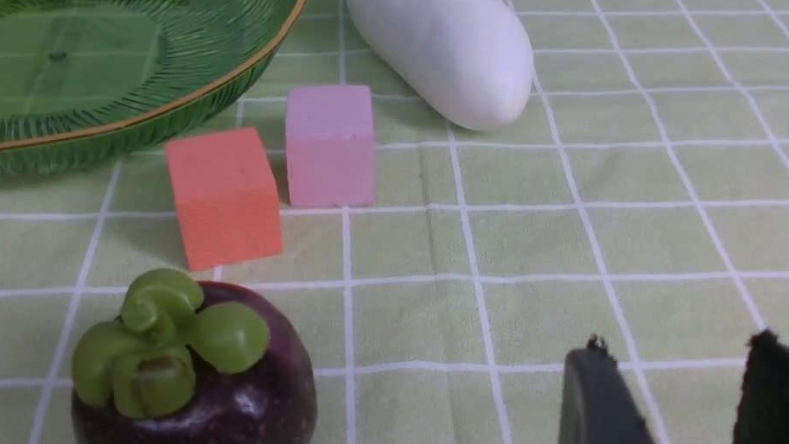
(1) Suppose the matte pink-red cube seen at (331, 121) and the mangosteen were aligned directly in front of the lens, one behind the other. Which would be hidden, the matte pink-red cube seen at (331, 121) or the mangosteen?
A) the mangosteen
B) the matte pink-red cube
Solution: B
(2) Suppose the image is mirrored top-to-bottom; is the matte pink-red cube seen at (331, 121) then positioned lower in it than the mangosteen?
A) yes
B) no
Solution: A
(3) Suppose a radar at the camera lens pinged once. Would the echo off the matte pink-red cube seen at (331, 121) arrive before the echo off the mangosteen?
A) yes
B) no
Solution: B
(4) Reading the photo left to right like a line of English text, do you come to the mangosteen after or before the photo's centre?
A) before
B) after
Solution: A
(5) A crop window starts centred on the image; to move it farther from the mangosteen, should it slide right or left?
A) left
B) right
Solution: B
